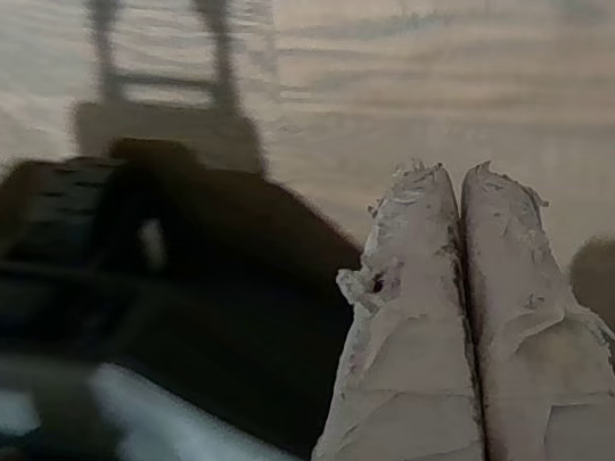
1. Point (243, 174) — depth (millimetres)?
659 mm
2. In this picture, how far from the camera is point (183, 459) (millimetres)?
464 mm
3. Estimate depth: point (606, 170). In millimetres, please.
561 mm
